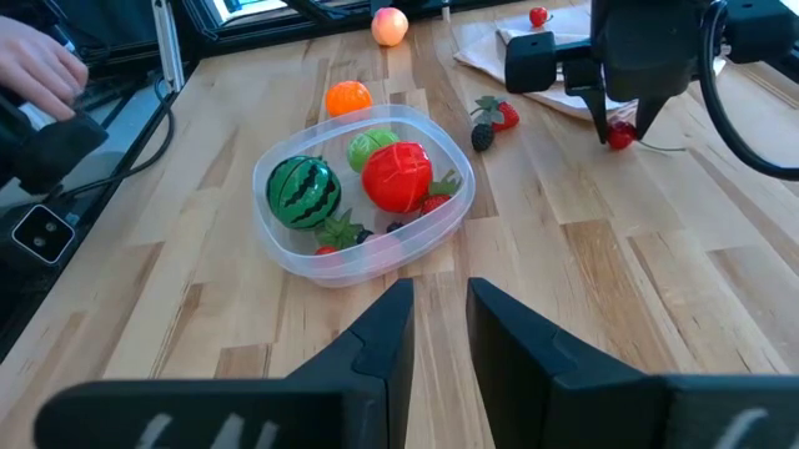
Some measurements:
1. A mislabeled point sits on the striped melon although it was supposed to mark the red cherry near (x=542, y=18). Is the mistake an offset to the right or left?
Left
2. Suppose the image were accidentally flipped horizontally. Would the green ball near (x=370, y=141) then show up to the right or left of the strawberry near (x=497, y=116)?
Right
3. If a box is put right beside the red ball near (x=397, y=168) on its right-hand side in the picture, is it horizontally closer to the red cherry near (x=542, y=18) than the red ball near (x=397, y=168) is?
Yes
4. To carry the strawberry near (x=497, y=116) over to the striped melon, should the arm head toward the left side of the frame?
Yes
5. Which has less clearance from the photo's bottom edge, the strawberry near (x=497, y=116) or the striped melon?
The striped melon
